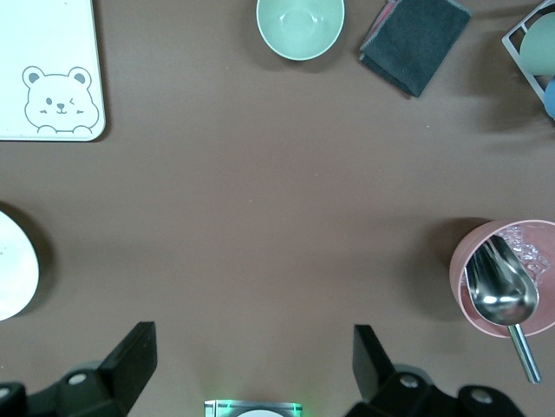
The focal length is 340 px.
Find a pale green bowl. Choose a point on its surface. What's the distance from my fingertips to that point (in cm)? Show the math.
Where the fingertips would meet: at (257, 332), depth: about 16.4 cm
Pale green bowl: at (299, 29), depth: about 49.6 cm
Ahead = object depth - fingertip depth = 49.6 - 16.4 = 33.2 cm
Right of the fingertips: about 4.0 cm
Down from the fingertips: about -32.7 cm
Distance = sqrt(ahead^2 + right^2 + down^2) = sqrt(33.2^2 + 4.0^2 + (-32.7)^2) = 46.8 cm
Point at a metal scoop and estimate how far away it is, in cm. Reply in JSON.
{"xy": [504, 291], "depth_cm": 53.0}
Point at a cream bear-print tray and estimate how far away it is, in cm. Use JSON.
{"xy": [50, 84], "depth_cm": 51.8}
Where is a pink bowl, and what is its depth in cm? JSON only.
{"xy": [538, 232], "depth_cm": 53.9}
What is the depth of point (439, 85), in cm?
52.5
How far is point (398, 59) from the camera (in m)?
0.49
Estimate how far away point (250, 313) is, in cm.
61.6
